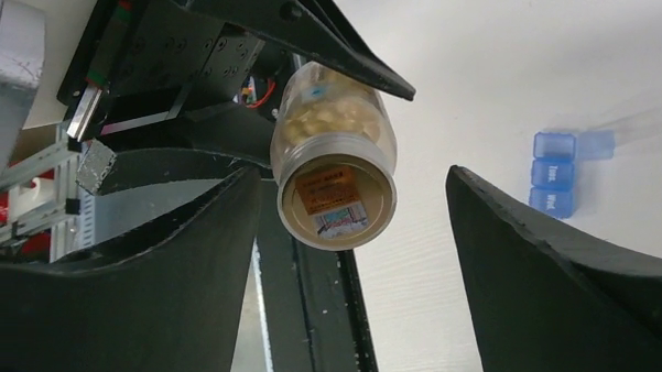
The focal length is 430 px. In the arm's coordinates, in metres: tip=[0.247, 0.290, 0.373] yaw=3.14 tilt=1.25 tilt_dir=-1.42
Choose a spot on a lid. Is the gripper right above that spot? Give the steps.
Lid: pixel (336, 200)
Where the gripper would land: (354, 174)
Error right in the picture ≈ -0.005 m
Error up in the picture ≈ -0.009 m
Picture right, in the arm's axes = (cos(yaw), sin(yaw)) = (cos(3.14), sin(3.14)) = (-1.000, 0.002)
Picture up, in the arm's axes = (-sin(yaw), cos(yaw)) = (-0.002, -1.000)
Move = error right * picture right + error up * picture up = -0.005 * (-1.000, 0.002) + (-0.009) * (-0.002, -1.000) = (0.005, 0.009) m
New position = tip + move = (0.247, 0.290) + (0.005, 0.009) = (0.252, 0.299) m
Length of the move = sqrt(0.005^2 + 0.009^2) = 0.010 m
Lined up (within 0.02 m)? 0.010 < 0.02, so yes
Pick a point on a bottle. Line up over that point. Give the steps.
Bottle: pixel (334, 144)
Where the gripper would land: (354, 174)
Error right in the picture ≈ -0.001 m
Error up in the picture ≈ 0.008 m
Picture right, in the arm's axes = (cos(yaw), sin(yaw)) = (cos(3.14), sin(3.14)) = (-1.000, 0.002)
Picture up, in the arm's axes = (-sin(yaw), cos(yaw)) = (-0.002, -1.000)
Move = error right * picture right + error up * picture up = -0.001 * (-1.000, 0.002) + 0.008 * (-0.002, -1.000) = (0.001, -0.008) m
New position = tip + move = (0.247, 0.290) + (0.001, -0.008) = (0.248, 0.282) m
Length of the move = sqrt(0.001^2 + (-0.008)^2) = 0.008 m
Lined up before moving (within 0.02 m)? 0.008 < 0.02, so yes
